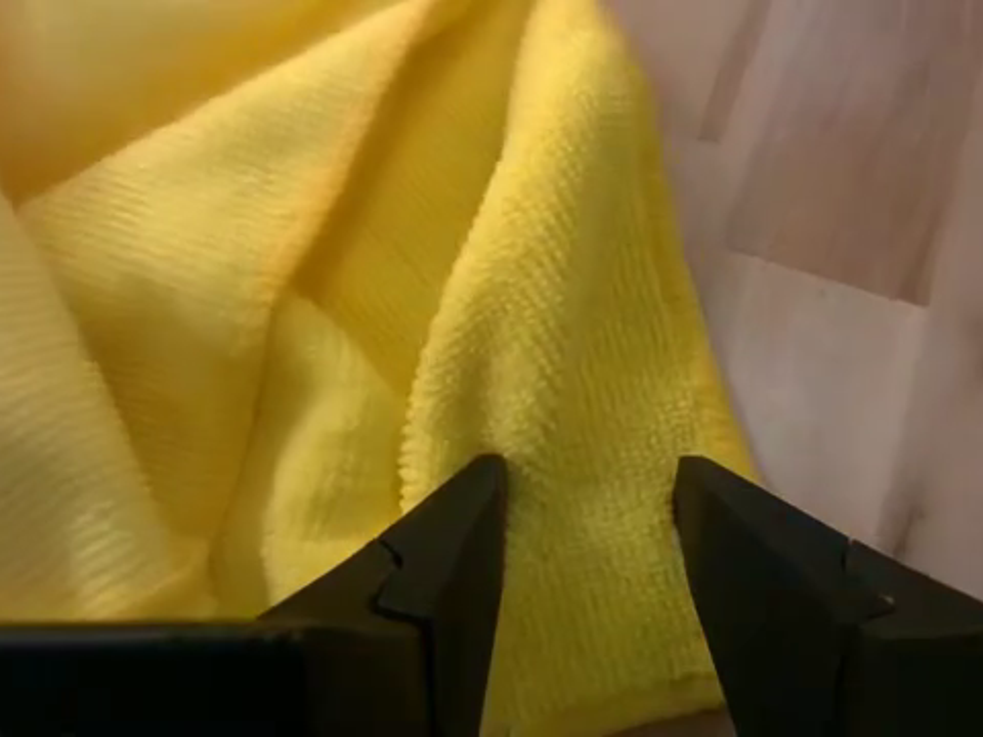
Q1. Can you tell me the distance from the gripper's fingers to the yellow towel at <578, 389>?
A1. 2 cm

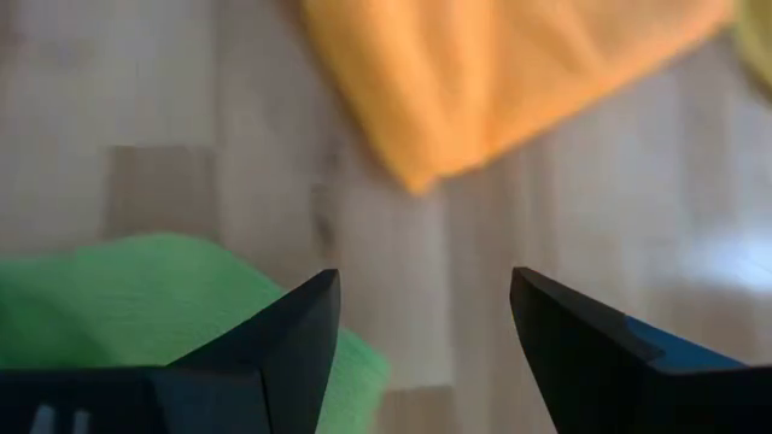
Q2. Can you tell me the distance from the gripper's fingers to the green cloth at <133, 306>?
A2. 9 cm

